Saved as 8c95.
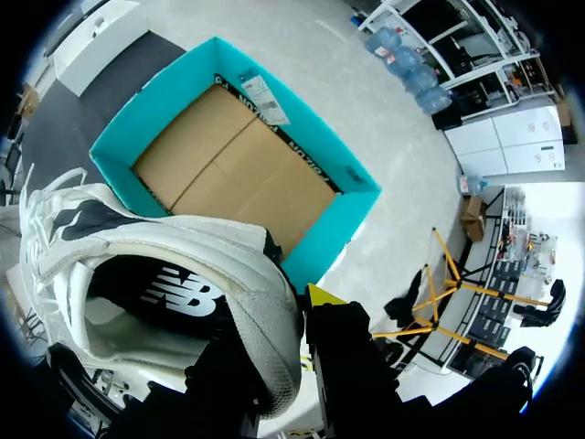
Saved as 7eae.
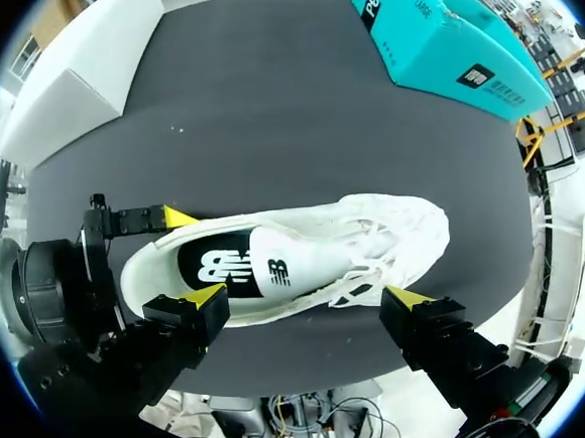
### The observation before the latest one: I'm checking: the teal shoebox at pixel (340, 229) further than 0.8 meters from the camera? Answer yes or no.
No

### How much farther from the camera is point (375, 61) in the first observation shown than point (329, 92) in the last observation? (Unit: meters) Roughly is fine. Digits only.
1.2

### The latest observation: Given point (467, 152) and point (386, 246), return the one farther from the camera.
point (467, 152)

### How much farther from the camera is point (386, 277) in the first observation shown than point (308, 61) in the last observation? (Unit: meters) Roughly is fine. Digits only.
1.3

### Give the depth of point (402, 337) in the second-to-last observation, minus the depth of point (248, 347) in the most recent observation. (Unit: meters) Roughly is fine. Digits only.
1.4

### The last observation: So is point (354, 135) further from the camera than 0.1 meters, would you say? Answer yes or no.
Yes

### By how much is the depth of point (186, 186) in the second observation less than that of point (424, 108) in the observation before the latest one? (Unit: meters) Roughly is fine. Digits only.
1.4

